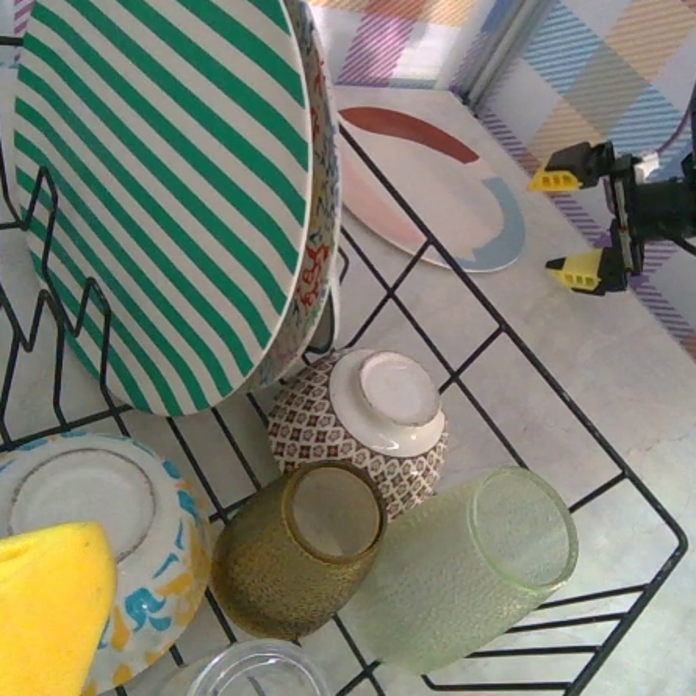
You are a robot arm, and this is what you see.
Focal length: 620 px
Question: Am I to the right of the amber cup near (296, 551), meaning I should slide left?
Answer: Yes

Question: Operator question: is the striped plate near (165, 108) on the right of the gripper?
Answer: No

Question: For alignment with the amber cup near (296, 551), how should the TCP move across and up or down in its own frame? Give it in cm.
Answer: Go 5.0 cm to the left and 12.7 cm down.

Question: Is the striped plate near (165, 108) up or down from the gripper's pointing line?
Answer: You'd move up.

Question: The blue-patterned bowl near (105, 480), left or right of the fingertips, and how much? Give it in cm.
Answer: Just about 13.1 cm to the left.

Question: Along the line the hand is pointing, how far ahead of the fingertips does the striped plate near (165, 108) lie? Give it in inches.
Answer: 9.2 in from the fingertips.

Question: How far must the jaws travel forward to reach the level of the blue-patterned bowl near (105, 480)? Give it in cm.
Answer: Estimated 13.4 cm.

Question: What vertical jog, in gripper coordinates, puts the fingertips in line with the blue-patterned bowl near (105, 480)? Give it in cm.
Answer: Move the gripper 10.0 cm down.

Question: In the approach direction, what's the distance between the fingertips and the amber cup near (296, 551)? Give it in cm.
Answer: Something like 12.1 cm.

